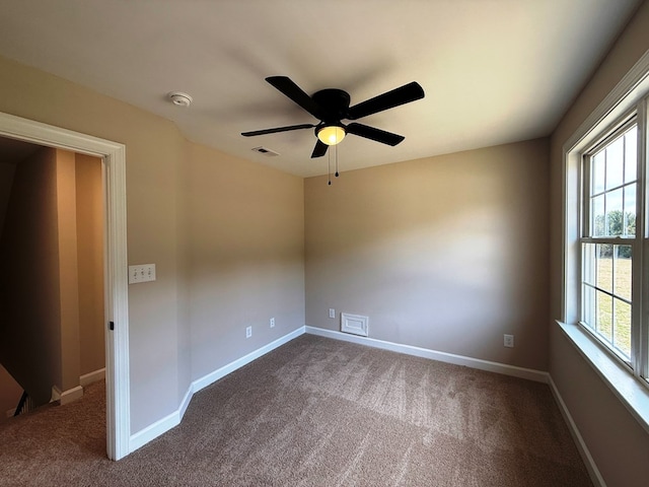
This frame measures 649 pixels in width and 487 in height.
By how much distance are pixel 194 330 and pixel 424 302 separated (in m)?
2.57

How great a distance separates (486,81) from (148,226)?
2466 millimetres

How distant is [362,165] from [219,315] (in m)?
2.51

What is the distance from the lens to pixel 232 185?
9.71 ft

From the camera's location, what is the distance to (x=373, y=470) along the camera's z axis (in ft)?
5.43

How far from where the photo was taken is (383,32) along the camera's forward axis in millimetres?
1229

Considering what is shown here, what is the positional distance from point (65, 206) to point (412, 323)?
12.6 ft

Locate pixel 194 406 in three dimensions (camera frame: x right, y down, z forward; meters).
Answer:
(-1.15, 1.43, 2.31)

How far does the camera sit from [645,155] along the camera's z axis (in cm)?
124

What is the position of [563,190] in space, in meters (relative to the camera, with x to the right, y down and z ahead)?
(1.94, -0.43, 2.13)

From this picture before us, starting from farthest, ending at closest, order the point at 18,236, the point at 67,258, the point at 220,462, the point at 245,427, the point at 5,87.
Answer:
the point at 18,236, the point at 67,258, the point at 245,427, the point at 220,462, the point at 5,87

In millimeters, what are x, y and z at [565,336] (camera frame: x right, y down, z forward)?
(1884, 726, 2059)

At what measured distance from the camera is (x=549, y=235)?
2549 millimetres

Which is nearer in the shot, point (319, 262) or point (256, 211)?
point (256, 211)

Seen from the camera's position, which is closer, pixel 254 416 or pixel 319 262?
pixel 254 416

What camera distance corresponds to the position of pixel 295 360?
316cm

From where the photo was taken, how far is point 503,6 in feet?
3.58

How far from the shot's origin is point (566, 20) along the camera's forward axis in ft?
3.82

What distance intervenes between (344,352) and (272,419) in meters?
1.43

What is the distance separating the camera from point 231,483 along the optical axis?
5.14 feet

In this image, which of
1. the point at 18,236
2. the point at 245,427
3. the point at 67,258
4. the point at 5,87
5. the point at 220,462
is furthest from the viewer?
the point at 18,236

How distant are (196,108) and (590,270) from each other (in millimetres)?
3148

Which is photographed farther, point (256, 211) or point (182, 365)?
point (256, 211)
